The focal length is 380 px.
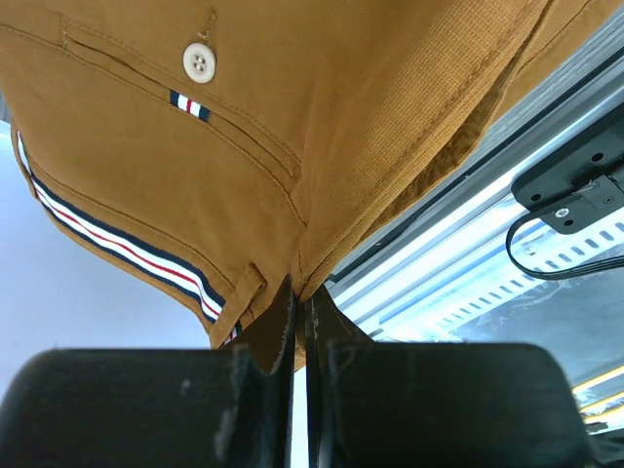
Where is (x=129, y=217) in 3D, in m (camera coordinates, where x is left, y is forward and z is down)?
(0.105, 0.218, -0.010)

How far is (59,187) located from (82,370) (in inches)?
8.96

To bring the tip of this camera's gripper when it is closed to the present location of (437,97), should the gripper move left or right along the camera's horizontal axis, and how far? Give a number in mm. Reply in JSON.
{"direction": "right", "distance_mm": 36}

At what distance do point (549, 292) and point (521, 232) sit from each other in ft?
0.313

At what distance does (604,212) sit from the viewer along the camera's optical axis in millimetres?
265

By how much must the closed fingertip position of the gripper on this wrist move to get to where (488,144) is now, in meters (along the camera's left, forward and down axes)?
(-0.111, 0.084, -0.074)

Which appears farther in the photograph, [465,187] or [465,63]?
[465,187]

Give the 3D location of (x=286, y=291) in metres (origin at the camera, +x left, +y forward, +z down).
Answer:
(0.009, 0.125, 0.018)

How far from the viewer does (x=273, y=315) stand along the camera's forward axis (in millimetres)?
101

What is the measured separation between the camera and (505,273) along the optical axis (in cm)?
32.1

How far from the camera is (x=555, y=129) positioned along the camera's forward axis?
22.5cm

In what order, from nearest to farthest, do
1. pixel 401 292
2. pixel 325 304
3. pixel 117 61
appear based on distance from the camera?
pixel 325 304 < pixel 117 61 < pixel 401 292

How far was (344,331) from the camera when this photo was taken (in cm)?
9.1

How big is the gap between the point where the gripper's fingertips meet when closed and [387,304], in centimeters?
23.0

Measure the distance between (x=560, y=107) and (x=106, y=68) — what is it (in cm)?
24.6

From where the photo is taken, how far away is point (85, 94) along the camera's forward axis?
0.197 meters

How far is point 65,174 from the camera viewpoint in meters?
0.214

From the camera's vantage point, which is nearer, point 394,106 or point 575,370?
point 394,106

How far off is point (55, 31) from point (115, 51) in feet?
0.102

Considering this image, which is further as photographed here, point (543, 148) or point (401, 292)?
point (401, 292)

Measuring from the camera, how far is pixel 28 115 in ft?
0.665

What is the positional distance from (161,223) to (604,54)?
253mm

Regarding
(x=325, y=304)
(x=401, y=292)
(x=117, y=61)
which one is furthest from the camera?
(x=401, y=292)

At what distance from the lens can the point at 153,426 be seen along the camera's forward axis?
0.098ft

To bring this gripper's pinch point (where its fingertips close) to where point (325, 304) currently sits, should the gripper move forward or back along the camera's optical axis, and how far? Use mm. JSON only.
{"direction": "back", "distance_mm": 38}

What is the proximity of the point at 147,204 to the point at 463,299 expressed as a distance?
0.278m

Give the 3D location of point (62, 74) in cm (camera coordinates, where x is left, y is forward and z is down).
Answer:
(12.8, 19.4, -8.3)
